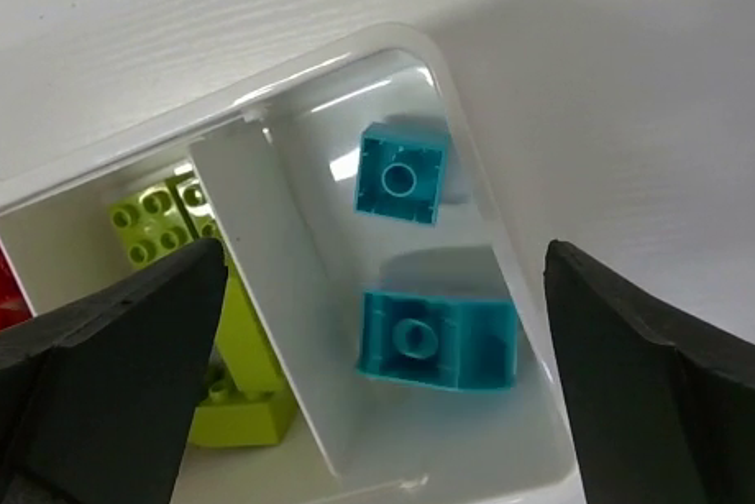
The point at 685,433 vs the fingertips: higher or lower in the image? lower
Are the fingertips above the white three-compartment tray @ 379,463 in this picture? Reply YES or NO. YES
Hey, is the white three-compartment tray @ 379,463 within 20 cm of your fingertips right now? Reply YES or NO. YES
